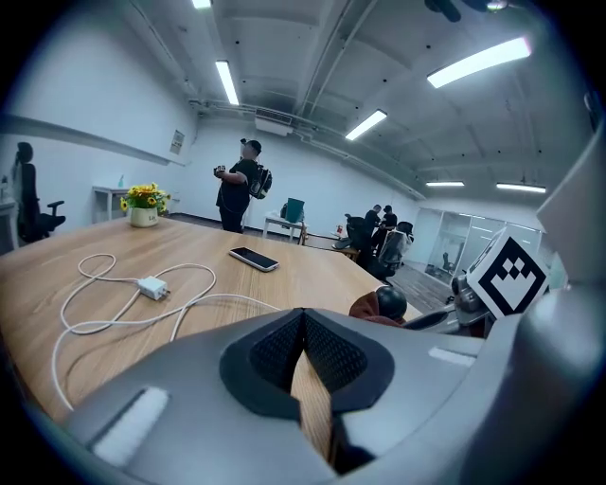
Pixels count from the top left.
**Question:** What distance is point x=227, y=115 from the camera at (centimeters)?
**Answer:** 298.6cm

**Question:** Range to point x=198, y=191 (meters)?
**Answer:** 3.360m

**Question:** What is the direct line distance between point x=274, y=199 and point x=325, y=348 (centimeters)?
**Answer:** 406.2cm

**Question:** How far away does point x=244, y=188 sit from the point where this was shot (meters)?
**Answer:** 1.581m

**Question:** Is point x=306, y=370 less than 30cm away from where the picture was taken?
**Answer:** Yes

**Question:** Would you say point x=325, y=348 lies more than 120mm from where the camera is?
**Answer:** No

